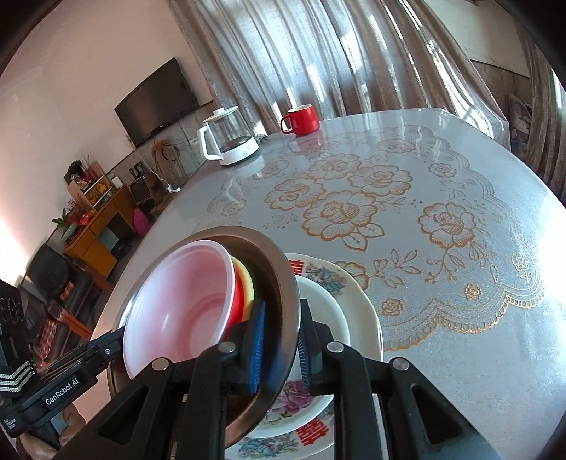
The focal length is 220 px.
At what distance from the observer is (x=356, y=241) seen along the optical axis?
25.6 centimetres

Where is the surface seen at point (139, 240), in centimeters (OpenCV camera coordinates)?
(-185.9, -8.9, 249.1)

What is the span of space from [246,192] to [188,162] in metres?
1.991

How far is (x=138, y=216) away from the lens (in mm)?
2308

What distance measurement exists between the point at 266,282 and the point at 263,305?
1.8cm

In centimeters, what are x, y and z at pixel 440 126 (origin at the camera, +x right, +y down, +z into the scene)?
(44.5, -32.8, 40.0)

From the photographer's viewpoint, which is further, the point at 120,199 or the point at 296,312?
the point at 120,199

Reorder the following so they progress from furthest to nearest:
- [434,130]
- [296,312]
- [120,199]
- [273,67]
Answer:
[120,199] → [273,67] → [434,130] → [296,312]

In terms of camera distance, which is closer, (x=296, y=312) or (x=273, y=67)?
(x=296, y=312)

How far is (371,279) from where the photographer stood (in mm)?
212

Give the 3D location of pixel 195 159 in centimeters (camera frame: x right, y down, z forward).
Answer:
(-86.7, -91.5, 203.3)

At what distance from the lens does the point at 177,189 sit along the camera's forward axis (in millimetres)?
2056

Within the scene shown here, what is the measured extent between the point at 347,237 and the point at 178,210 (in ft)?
1.512

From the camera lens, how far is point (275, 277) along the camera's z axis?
118 mm

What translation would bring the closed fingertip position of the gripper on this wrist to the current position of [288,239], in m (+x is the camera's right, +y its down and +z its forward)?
(0.013, -0.046, 0.171)

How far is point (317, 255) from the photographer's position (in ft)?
0.859

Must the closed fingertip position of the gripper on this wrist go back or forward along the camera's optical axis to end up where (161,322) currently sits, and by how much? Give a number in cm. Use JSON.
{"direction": "forward", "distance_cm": 2.0}

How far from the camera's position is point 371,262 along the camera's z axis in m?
0.226

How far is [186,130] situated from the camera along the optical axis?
71.03 inches

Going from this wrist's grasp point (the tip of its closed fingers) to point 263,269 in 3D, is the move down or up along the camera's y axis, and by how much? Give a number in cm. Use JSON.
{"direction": "up", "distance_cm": 2.3}

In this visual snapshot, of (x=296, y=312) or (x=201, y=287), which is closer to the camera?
(x=296, y=312)

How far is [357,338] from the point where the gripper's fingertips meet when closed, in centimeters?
6.5

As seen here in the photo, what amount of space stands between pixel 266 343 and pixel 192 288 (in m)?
0.088

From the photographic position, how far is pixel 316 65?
3.929ft

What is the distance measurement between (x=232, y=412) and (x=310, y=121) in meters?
0.685

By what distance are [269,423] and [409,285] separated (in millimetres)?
179

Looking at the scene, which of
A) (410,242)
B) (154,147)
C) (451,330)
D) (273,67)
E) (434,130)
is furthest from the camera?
(154,147)
